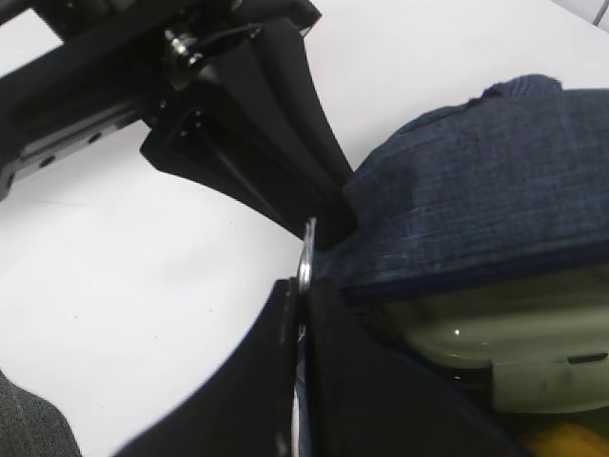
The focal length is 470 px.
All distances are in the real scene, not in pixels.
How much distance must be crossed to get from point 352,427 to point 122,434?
0.870 feet

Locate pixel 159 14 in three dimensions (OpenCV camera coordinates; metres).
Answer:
(-0.045, -0.060, 0.145)

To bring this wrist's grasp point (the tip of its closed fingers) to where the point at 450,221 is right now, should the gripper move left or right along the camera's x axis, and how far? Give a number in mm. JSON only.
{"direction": "right", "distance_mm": 46}

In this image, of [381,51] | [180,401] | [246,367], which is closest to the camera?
[246,367]

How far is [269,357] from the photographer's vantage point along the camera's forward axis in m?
0.081

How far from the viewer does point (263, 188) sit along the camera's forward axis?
16.4 centimetres

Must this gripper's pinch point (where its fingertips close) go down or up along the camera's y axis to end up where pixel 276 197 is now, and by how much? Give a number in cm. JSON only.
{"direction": "up", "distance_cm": 3.0}

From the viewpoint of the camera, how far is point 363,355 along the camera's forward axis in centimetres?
8.2

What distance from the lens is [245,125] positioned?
0.490ft

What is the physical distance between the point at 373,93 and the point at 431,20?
13.9 centimetres

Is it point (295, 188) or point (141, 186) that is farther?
point (141, 186)

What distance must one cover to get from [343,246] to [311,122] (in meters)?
0.045

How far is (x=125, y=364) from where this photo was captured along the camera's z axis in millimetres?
303

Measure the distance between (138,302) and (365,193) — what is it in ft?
0.741

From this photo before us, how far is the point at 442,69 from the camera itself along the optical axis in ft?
1.538

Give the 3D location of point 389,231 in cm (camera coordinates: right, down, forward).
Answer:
(2.8, 0.7, 15.7)

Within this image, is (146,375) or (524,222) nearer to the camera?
(524,222)

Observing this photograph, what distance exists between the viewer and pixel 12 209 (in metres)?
0.381

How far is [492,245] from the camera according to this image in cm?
13.8

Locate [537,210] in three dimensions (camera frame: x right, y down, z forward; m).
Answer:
(0.066, 0.000, 0.135)

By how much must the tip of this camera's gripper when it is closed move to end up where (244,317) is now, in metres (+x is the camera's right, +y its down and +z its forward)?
(-0.042, 0.047, 0.199)

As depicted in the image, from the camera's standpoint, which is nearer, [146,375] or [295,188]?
[295,188]

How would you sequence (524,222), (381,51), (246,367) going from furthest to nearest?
(381,51) → (524,222) → (246,367)

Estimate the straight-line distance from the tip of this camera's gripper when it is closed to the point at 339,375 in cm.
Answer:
4.6

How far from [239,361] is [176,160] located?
0.353ft

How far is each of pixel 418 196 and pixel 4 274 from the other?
32.5cm

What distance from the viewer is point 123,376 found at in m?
0.298
